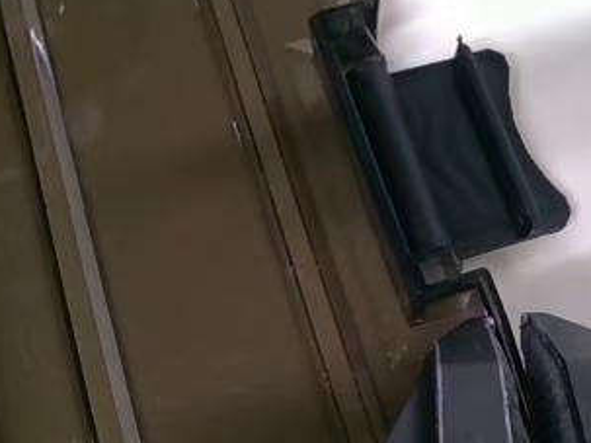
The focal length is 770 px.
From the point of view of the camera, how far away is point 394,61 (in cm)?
13.1

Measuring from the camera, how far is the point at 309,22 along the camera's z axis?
0.115 meters

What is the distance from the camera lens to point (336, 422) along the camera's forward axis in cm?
9.8

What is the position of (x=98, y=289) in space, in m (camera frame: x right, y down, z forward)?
(-0.027, 0.010, 0.109)

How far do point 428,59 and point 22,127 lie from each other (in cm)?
6.4

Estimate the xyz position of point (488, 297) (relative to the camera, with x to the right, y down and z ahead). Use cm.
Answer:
(2.5, 1.0, 9.9)

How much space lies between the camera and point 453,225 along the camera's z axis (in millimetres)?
101

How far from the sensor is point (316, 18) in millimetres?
115

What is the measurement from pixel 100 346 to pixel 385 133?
4.8 centimetres

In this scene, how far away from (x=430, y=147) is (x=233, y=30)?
38 mm

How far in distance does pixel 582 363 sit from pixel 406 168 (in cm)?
3.8

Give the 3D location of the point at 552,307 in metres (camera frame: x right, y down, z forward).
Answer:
(0.038, 0.013, 0.111)

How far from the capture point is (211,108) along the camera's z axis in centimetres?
11.9

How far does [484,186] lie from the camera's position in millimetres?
103

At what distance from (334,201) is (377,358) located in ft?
0.077

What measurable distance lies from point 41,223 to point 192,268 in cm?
2.3

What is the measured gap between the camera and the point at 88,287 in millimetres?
110

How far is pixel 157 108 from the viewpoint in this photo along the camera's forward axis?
0.120 metres
